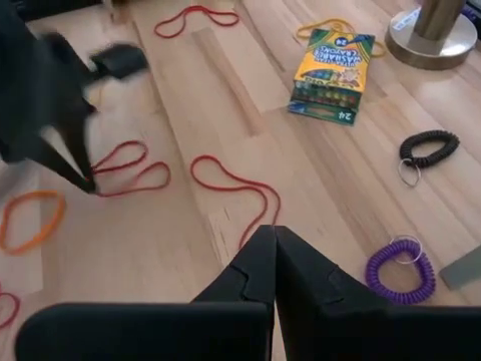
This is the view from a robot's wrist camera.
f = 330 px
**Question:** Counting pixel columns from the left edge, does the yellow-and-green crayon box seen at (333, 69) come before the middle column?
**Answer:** no

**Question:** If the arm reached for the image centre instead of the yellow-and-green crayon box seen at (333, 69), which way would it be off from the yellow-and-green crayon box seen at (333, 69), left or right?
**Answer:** left

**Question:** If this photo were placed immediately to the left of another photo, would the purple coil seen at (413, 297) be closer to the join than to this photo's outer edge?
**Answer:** yes

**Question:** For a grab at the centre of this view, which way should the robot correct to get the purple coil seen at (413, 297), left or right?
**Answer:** right

